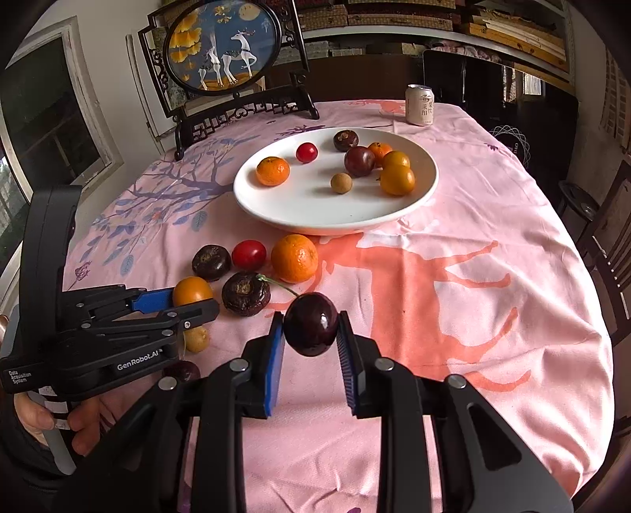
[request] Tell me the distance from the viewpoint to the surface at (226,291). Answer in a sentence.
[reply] The surface at (226,291) appears at a camera distance of 19.2 cm.
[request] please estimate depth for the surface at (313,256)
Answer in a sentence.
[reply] The surface at (313,256) is at a depth of 19.8 cm.
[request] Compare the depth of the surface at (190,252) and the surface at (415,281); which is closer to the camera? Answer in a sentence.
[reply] When the surface at (190,252) and the surface at (415,281) are compared by distance to the camera, the closer is the surface at (415,281).
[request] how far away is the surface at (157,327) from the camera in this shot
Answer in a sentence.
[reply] The distance between the camera and the surface at (157,327) comes out to 11.7 cm.
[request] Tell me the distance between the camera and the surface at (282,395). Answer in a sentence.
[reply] The z-distance from the camera to the surface at (282,395) is 14.8 cm.
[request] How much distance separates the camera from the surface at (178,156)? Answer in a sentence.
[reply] The camera sees the surface at (178,156) at a depth of 52.4 cm.
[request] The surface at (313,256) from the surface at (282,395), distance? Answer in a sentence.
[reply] A string stretched from the surface at (313,256) to the surface at (282,395) would measure 11.0 cm.
